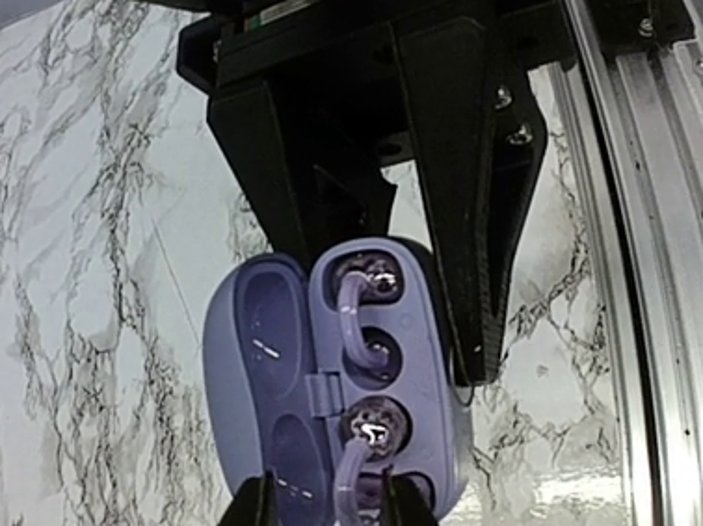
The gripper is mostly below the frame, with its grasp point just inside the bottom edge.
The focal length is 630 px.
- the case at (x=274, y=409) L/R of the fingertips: Left.
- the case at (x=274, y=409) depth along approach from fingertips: 1.0 inches.
